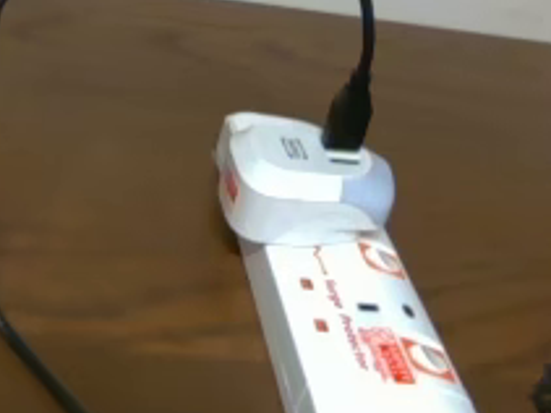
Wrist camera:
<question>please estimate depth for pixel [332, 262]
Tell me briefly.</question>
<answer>About 348 mm from the camera.</answer>
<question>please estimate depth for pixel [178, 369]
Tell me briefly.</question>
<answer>About 323 mm from the camera.</answer>
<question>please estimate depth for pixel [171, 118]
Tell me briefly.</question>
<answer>About 462 mm from the camera.</answer>
